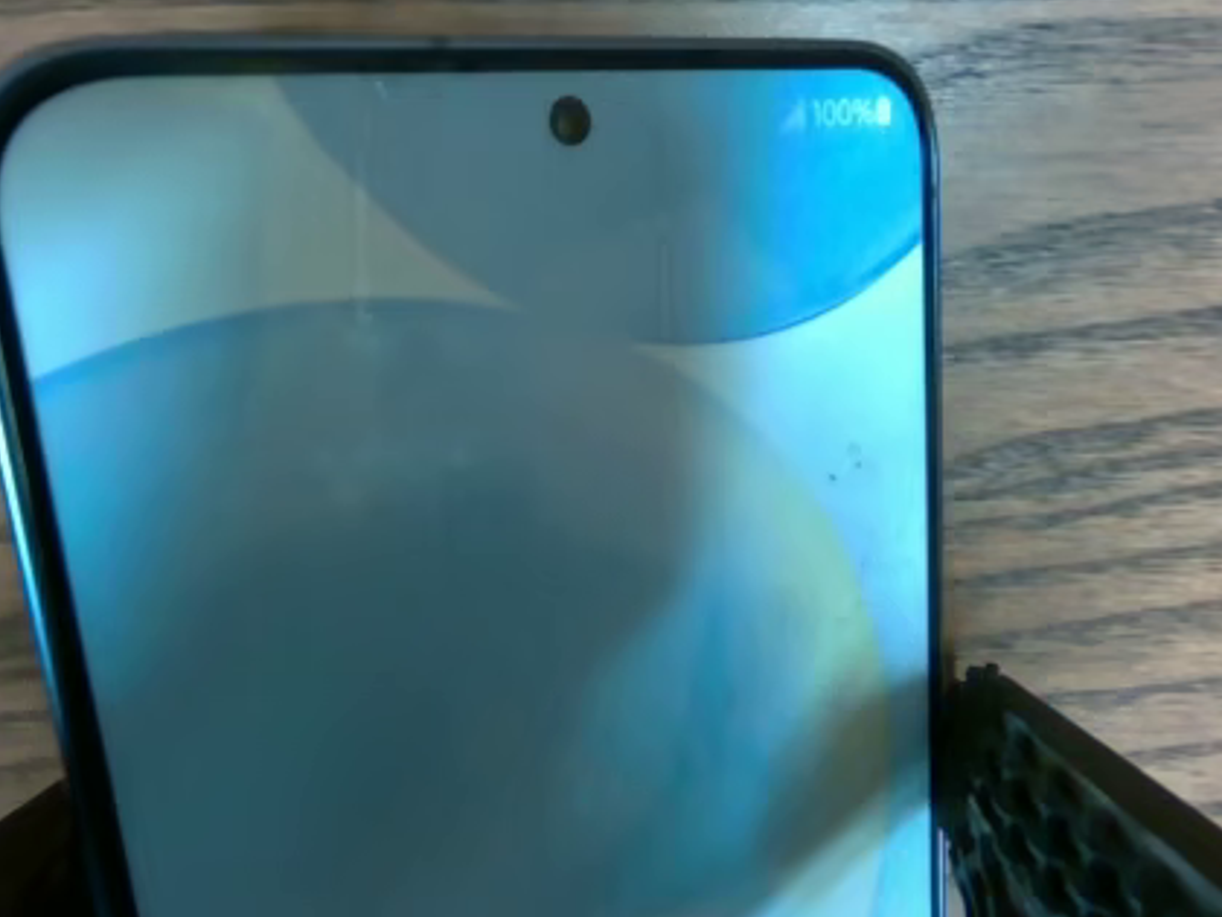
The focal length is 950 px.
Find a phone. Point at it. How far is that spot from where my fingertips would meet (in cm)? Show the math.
Where the fingertips would meet: at (574, 732), depth ≈ 9.5 cm
Phone: at (455, 312), depth ≈ 7.1 cm
Forward = object depth − fingertip depth = 7.1 − 9.5 = -2.4 cm
Right of the fingertips ≈ -0.9 cm
Down from the fingertips ≈ -4.0 cm
Total distance = √(forward² + right² + down²) = √((-2.4)² + (-0.9)² + (-4.0)²) = 4.8 cm
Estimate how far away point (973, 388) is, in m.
0.10
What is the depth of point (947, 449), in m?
0.10
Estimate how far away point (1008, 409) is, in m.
0.10
